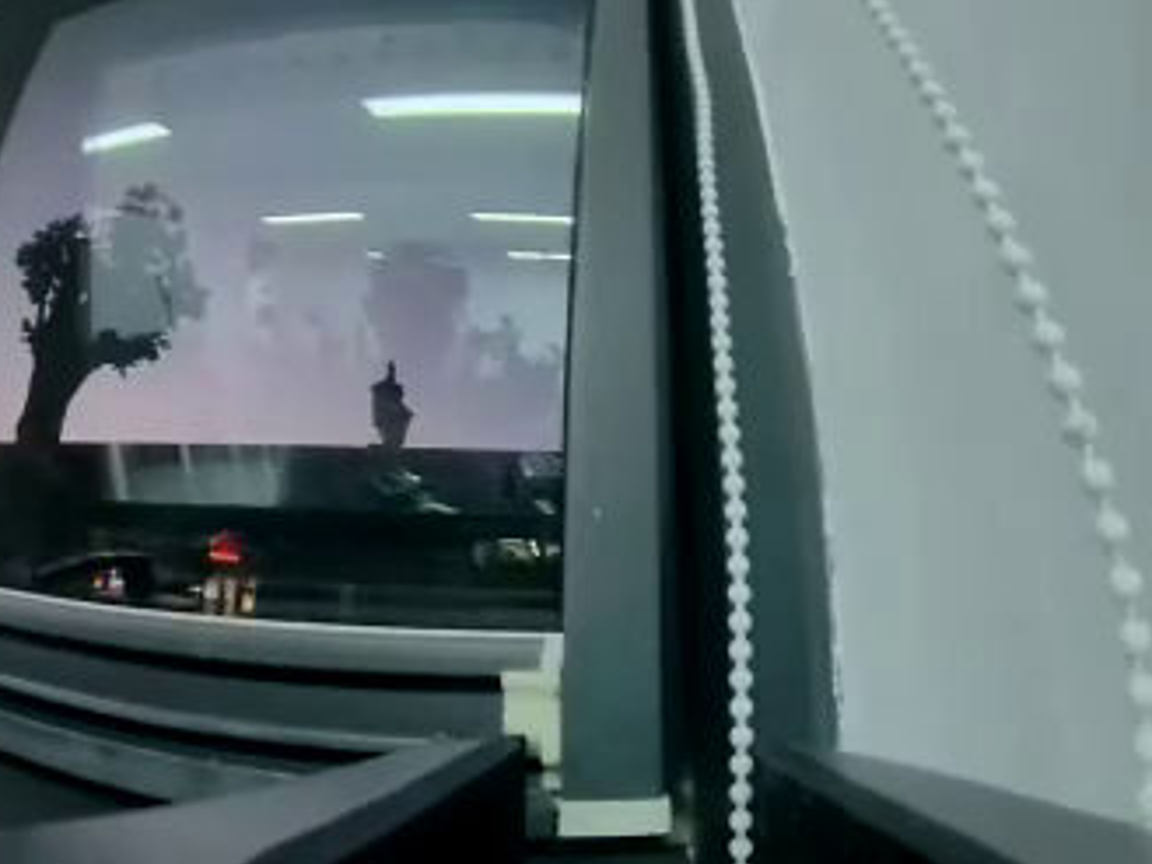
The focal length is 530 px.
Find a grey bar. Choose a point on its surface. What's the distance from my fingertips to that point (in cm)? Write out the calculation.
Where the fingertips would meet: at (598, 738), depth ≈ 10.7 cm
Grey bar: at (614, 372), depth ≈ 17.3 cm
Ahead = object depth − fingertip depth = 17.3 − 10.7 = 6.6 cm
Right of the fingertips ≈ 0.1 cm
Down from the fingertips ≈ -9.2 cm
Distance = √(ahead² + right² + down²) = √(6.6² + 0.1² + (-9.2)²) = 11.3 cm
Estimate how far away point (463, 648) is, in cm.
15.3
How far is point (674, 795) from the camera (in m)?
0.144
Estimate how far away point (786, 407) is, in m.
0.150
